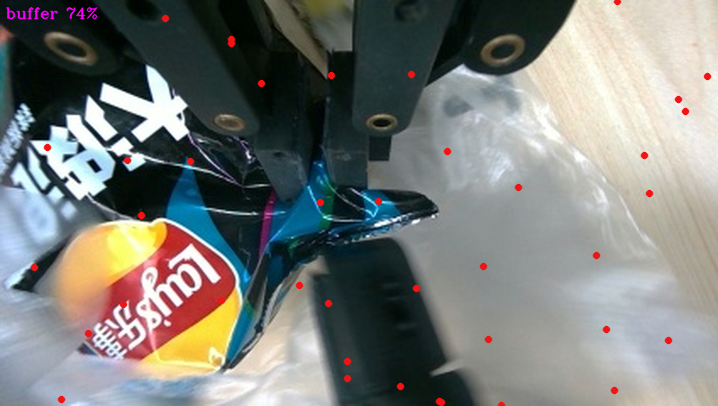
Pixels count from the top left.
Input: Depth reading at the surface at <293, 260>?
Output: 9.5 centimetres
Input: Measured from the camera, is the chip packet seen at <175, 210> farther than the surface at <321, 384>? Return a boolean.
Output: False
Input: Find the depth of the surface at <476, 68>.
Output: 6.1 centimetres
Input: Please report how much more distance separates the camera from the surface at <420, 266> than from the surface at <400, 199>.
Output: 9.1 centimetres
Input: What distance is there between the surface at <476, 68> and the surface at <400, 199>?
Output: 4.1 centimetres
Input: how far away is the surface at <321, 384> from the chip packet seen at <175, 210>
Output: 18.2 centimetres
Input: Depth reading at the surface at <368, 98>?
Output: 6.4 centimetres
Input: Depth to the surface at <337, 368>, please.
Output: 8.2 centimetres
